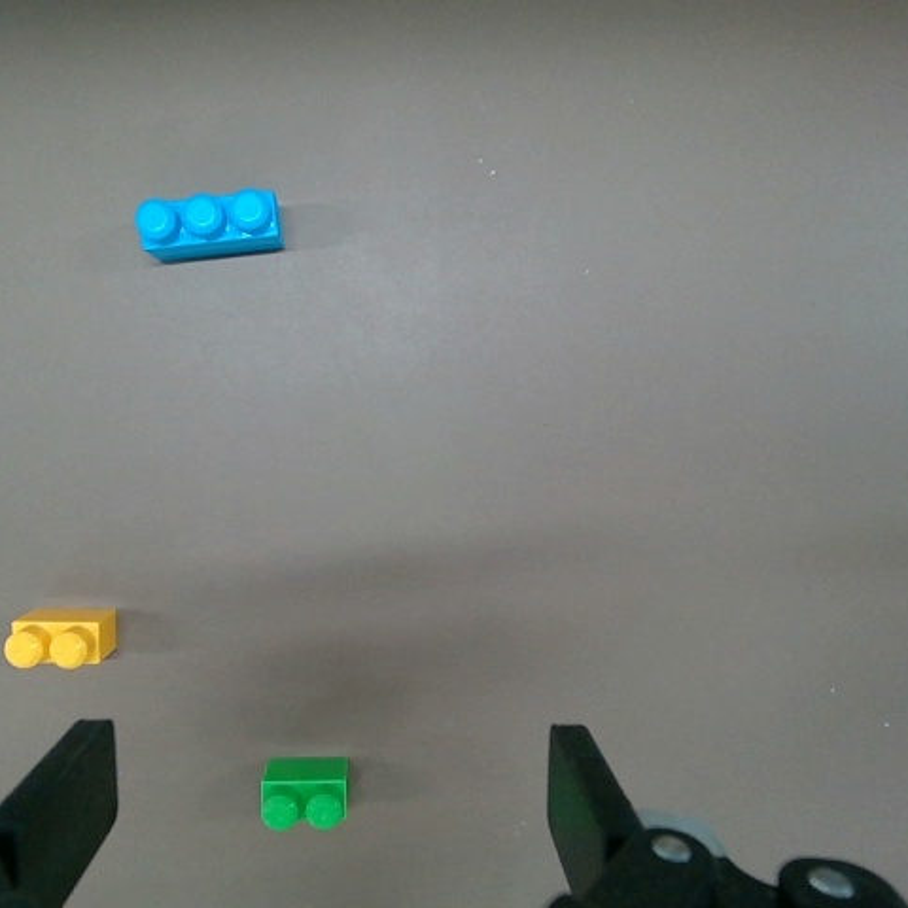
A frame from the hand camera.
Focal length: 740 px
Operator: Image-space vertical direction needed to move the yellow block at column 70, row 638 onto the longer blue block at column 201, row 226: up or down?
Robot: Up.
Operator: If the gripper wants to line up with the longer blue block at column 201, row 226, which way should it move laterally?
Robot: Left.
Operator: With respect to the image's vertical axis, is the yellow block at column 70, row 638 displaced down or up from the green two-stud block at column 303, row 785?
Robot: Up.
